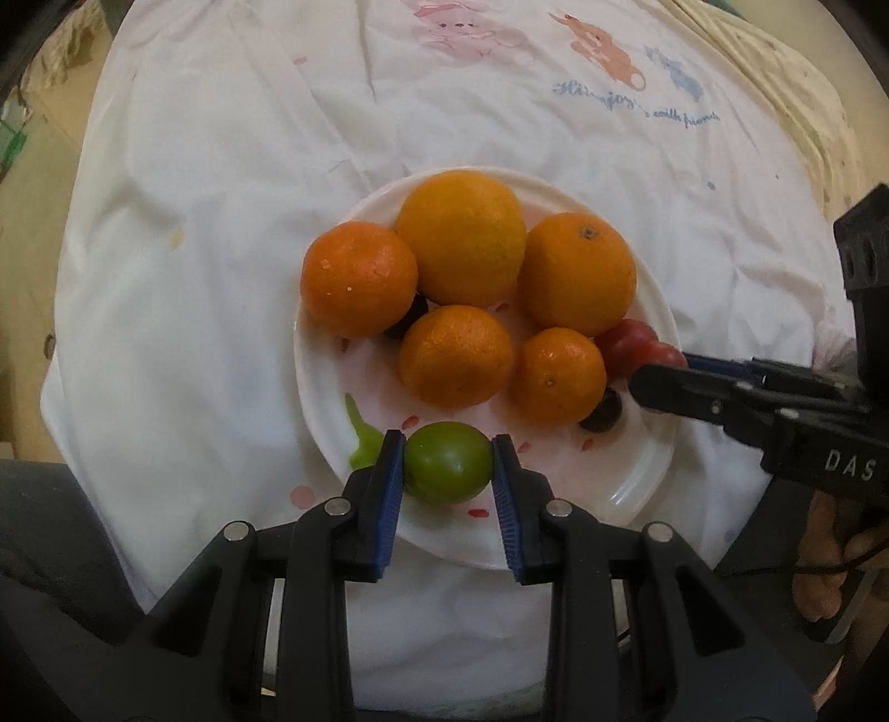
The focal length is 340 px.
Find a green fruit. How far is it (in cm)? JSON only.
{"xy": [449, 457], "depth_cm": 10.7}
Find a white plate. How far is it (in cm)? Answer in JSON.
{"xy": [612, 472], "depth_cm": 15.2}
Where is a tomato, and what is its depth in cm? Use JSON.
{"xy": [618, 342], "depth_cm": 15.7}
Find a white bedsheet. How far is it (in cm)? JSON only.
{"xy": [242, 124], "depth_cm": 14.0}
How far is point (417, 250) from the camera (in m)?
0.13
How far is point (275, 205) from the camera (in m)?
0.14
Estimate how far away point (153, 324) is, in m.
0.11
